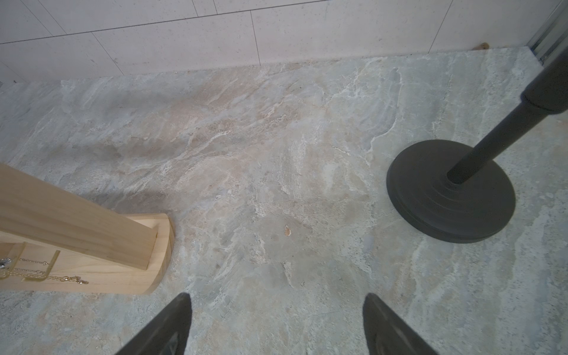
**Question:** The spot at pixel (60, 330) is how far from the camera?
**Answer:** Roughly 222 mm from the viewpoint.

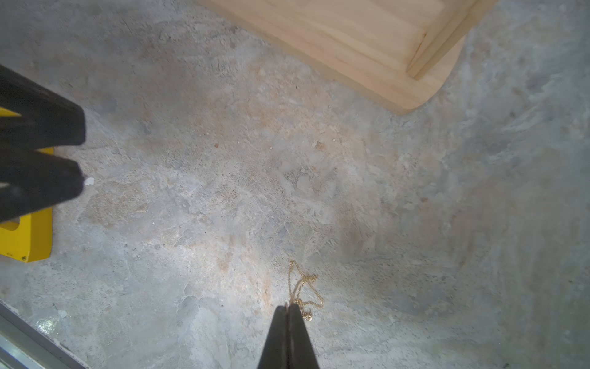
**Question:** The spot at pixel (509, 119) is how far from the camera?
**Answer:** Roughly 170 mm from the viewpoint.

